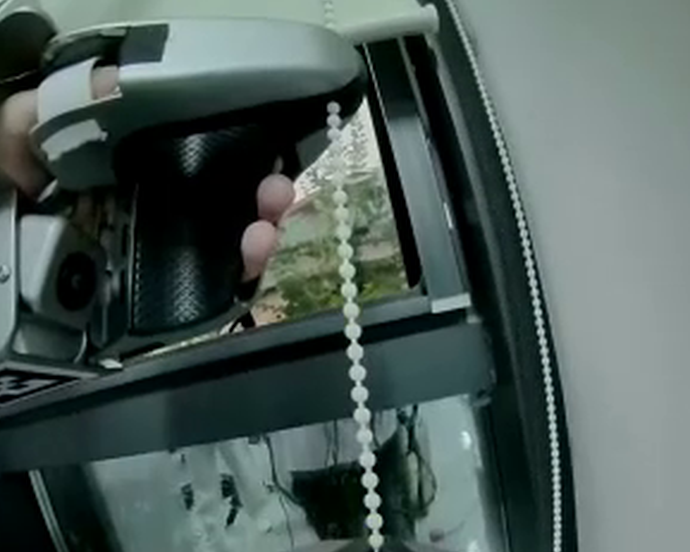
Can you see whether the point at x=132, y=448 or the point at x=144, y=340 is farther from the camera?
=> The point at x=132, y=448.
Depth of the point at x=349, y=82 from the viewer? Answer in centimetres.
=> Approx. 12.7 cm.
Let me check the distance from the point at x=132, y=448 to the point at x=349, y=82. Answer in centimetres.
=> Approx. 38.9 cm.
Checking: how far is the point at x=144, y=340 from the point at x=316, y=414? Answer in centimetres.
=> Approx. 19.8 cm.
